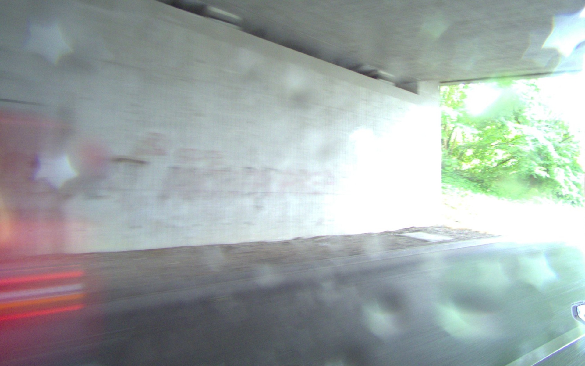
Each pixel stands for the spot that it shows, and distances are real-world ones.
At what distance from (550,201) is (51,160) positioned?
21616mm

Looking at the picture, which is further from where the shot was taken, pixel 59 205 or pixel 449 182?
pixel 449 182

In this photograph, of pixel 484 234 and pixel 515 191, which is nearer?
pixel 484 234

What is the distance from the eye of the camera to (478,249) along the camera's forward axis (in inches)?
284

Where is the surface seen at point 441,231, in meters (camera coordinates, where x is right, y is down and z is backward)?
(4.50, 1.36, -9.23)

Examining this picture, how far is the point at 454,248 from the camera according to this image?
721 centimetres

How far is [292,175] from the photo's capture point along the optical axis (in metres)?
8.03

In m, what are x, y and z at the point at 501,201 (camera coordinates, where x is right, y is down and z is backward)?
(10.36, 0.79, -15.06)

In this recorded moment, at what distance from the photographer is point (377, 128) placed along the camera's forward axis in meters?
9.68

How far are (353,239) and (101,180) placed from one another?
673 cm

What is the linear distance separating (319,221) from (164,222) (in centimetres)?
403

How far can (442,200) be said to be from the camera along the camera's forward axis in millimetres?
14034

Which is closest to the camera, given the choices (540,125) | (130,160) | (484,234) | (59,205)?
(59,205)

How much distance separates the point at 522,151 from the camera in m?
14.3

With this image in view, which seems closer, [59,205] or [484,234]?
[59,205]

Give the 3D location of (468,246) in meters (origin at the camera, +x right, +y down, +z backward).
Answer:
(4.30, 1.45, -7.43)

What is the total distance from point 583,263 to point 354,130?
19.5 feet

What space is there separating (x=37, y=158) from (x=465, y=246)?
8210 millimetres

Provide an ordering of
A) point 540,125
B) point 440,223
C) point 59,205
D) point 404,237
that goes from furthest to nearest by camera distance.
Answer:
point 540,125
point 440,223
point 404,237
point 59,205

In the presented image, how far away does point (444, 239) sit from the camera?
7.75 metres

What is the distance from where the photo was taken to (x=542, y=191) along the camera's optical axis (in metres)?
17.4

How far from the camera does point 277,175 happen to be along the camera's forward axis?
7.82 meters

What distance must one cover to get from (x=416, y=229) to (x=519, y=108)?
9322 millimetres
